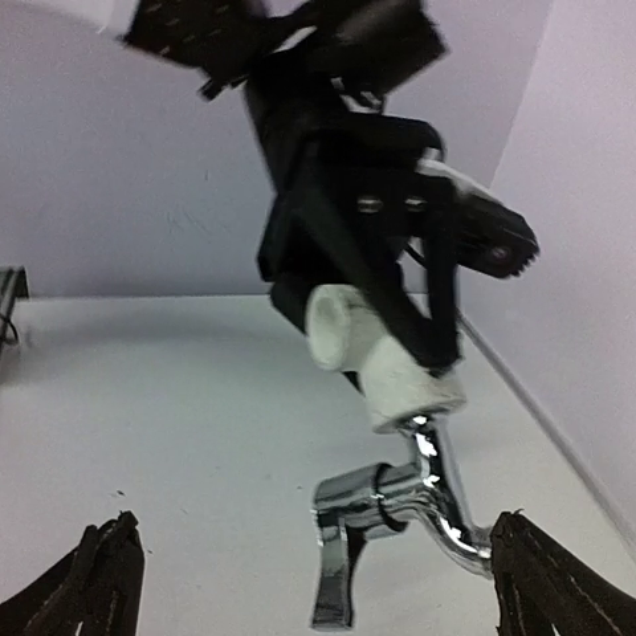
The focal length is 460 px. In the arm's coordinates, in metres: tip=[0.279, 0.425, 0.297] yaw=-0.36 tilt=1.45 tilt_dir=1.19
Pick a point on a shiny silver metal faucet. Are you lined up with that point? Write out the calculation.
Shiny silver metal faucet: pixel (366, 504)
Where the gripper would land if it went straight down: below the image
Gap right in the image ≈ 0.028 m
Gap up in the image ≈ 0.046 m
Image right, in the arm's axes = (cos(yaw), sin(yaw)) = (cos(-0.36), sin(-0.36)) = (0.936, -0.352)
Image up, in the arm's axes = (-sin(yaw), cos(yaw)) = (0.352, 0.936)
Move = gap right × image right + gap up × image up = 0.028 × (0.936, -0.352) + 0.046 × (0.352, 0.936) = (0.042, 0.033) m
New position = tip + move = (0.279, 0.425) + (0.042, 0.033) = (0.321, 0.458) m
Distance to move = √(0.042² + 0.033²) = 0.053 m
Lined up (within 0.02 m)? 0.053 ≥ 0.02, so no
